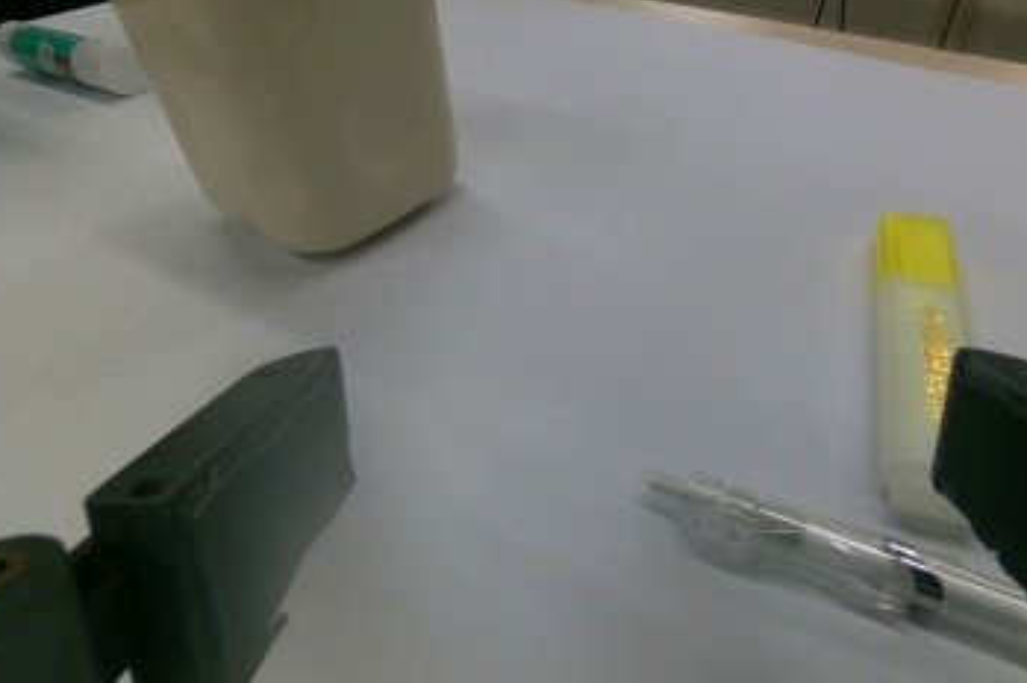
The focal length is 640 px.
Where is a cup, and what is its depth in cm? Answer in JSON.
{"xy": [298, 95], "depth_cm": 18.8}
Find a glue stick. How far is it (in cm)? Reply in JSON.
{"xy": [72, 57], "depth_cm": 33.7}
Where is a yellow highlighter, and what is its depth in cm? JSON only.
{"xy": [925, 354], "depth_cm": 16.9}
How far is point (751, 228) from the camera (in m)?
0.241
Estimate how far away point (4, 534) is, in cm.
14.9
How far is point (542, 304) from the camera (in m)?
0.210
